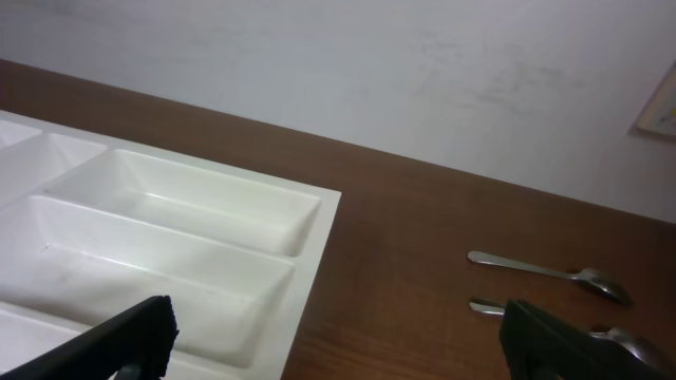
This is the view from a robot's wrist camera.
The spot at column 20, row 236 is at a depth of 294 mm.
The spot at column 588, row 234 is at a depth of 489 mm.
The spot at column 357, row 268 is at a depth of 354 mm.
The spot at column 606, row 252 is at a depth of 459 mm.
The spot at column 121, row 74 is at a depth of 658 mm.
